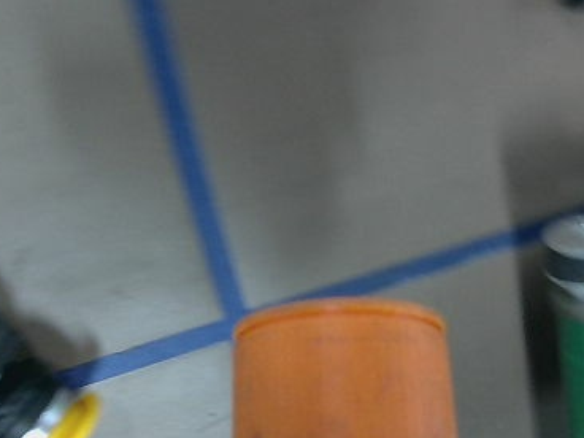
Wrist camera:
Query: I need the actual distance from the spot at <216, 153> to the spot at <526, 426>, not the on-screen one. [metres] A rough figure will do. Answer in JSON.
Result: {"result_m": 0.20}
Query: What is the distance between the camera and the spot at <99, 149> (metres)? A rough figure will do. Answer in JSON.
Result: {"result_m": 0.26}
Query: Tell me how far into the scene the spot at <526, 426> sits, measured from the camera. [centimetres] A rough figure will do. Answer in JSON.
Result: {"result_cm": 34}
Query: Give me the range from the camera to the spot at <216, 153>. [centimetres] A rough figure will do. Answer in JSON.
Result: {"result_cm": 27}
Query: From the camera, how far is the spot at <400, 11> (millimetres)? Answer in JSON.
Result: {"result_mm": 268}
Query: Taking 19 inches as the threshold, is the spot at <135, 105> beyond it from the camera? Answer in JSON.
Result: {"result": false}
